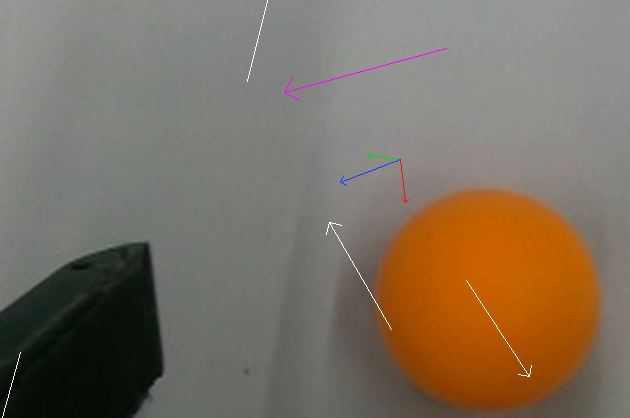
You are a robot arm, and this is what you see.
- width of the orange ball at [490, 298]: 3.8cm
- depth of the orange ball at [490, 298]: 9.4cm
